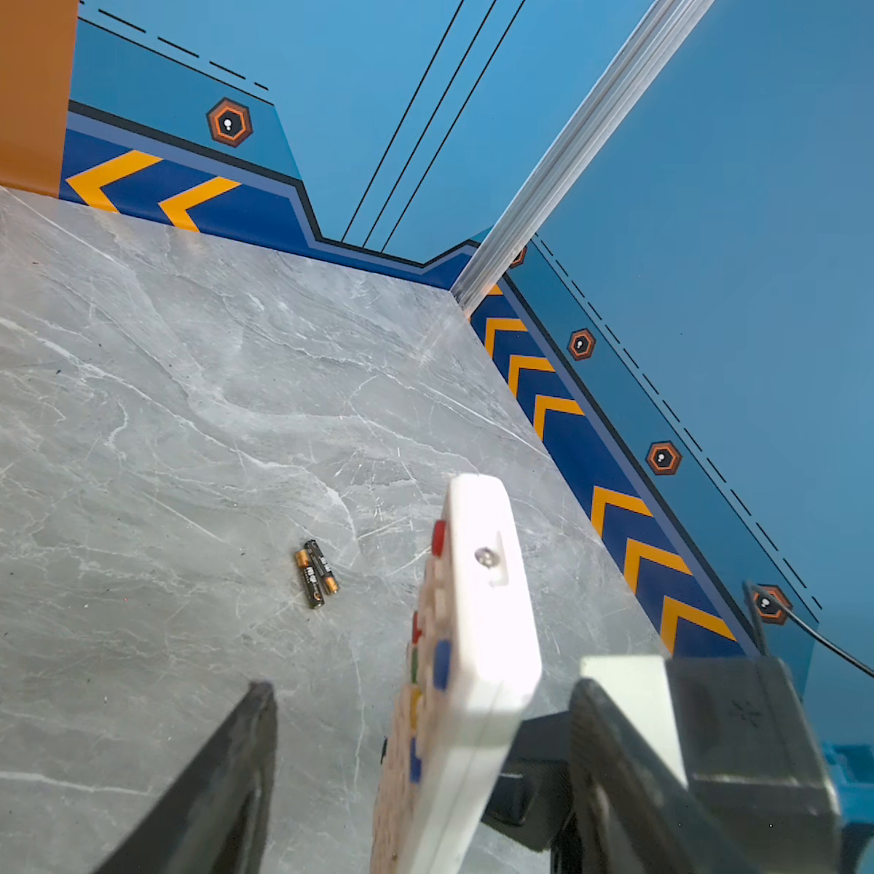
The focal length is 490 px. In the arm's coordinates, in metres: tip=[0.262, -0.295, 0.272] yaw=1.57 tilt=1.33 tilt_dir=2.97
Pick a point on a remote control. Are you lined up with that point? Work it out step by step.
Remote control: pixel (475, 605)
Where the gripper would land, going straight down: (421, 711)
Gap right in the picture ≈ -0.003 m
Gap up in the picture ≈ 0.010 m
Picture right, in the arm's axes = (cos(yaw), sin(yaw)) = (cos(1.57), sin(1.57)) = (0.001, 1.000)
Picture up, in the arm's axes = (-sin(yaw), cos(yaw)) = (-1.000, 0.001)
Move = gap right · picture right + gap up · picture up = -0.003 · (0.001, 1.000) + 0.010 · (-1.000, 0.001) = (-0.010, -0.003) m
Target = tip + move = (0.262, -0.295) + (-0.010, -0.003) = (0.252, -0.298) m
Distance to move = √((-0.010)² + (-0.003)²) = 0.010 m
Lined up (within 0.02 m)? 0.010 < 0.02, so yes
